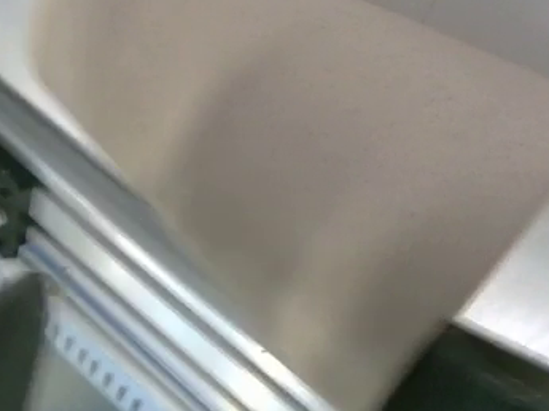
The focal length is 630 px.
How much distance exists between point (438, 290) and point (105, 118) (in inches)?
3.44

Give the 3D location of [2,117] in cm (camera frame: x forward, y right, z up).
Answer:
(29.3, -13.3, 4.3)

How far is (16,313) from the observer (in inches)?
4.66

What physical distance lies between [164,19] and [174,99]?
0.02 meters

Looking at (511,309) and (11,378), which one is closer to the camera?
(11,378)

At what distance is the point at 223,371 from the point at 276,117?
0.20 m

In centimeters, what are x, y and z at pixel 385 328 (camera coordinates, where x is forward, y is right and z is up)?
(11.3, 2.0, -2.2)

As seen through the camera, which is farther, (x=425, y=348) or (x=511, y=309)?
(x=511, y=309)

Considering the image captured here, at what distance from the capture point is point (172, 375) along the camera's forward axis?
313 mm

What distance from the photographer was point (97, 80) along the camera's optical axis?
14.8 centimetres

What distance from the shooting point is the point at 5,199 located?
310 mm

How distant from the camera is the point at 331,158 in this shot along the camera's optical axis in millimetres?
113

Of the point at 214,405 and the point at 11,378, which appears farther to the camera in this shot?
the point at 214,405

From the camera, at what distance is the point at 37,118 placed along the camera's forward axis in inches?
11.05

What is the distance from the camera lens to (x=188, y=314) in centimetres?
28.6

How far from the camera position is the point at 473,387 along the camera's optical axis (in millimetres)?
87

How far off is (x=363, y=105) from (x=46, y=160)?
217mm

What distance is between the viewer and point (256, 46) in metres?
0.12

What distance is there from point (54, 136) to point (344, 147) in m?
0.20

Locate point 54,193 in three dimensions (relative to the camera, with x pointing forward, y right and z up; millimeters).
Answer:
(300, -109, 6)

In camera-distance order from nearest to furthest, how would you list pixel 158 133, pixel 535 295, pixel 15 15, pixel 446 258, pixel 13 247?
pixel 446 258 < pixel 158 133 < pixel 535 295 < pixel 15 15 < pixel 13 247

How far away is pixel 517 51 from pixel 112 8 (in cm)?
9.7

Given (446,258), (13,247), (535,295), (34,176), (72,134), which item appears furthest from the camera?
(13,247)
